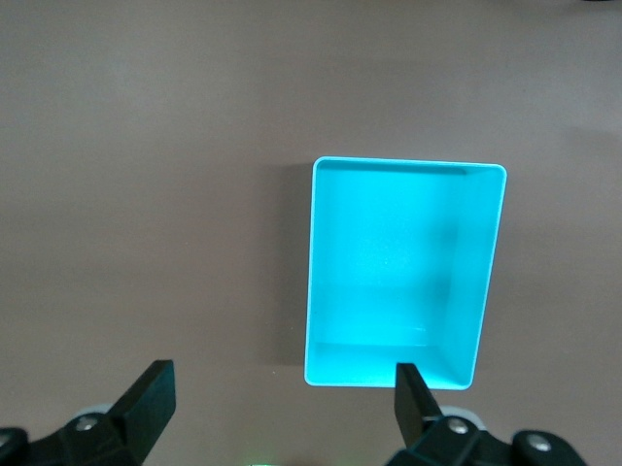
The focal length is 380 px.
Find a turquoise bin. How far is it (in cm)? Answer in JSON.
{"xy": [404, 230], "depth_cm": 58.1}
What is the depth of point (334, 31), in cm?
51.7
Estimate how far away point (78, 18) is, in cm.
51.3
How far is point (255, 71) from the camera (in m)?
0.53
